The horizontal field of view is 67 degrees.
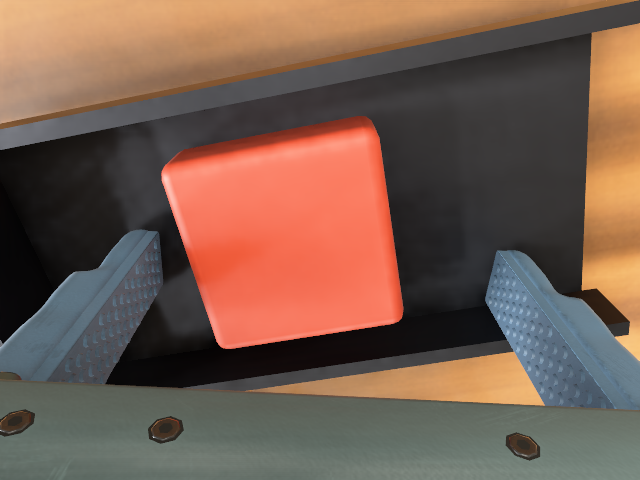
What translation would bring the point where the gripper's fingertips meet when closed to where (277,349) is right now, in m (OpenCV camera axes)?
(-0.017, 0.030, 0.007)

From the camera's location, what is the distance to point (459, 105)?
142mm

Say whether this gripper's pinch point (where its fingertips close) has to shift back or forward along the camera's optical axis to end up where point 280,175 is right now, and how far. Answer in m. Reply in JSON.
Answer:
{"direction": "back", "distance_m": 0.036}

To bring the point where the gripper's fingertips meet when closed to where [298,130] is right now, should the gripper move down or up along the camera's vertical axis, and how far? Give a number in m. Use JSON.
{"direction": "up", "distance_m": 0.040}

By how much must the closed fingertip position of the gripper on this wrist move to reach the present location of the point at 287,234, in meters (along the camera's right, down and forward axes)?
(-0.012, -0.011, -0.028)

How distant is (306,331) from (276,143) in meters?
0.058

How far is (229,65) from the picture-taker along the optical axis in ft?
0.497

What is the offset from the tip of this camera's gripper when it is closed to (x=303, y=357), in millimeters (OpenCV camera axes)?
(-8, 31, 0)

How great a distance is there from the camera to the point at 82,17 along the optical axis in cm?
14.6

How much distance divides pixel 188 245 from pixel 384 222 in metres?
0.056

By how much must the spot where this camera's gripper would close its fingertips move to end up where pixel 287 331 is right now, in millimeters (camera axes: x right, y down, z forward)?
(-12, 19, -15)

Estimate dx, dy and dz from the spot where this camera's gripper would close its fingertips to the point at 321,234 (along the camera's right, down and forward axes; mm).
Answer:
(-2, -11, -29)

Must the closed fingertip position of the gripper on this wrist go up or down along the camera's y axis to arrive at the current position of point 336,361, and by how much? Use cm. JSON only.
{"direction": "down", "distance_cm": 3.1}

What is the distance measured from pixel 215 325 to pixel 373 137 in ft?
0.242

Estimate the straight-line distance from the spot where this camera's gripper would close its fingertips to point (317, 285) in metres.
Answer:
0.022

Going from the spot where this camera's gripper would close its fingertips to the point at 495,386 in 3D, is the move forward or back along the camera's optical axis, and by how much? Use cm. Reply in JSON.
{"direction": "forward", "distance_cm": 4.1}

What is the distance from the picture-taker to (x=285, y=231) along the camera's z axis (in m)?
0.135

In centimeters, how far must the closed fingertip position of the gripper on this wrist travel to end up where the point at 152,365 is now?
7.4

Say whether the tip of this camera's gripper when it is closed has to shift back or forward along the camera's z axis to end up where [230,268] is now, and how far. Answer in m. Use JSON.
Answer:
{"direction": "back", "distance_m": 0.024}

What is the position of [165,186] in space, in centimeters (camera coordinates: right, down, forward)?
(-4.2, -1.4, 13.1)
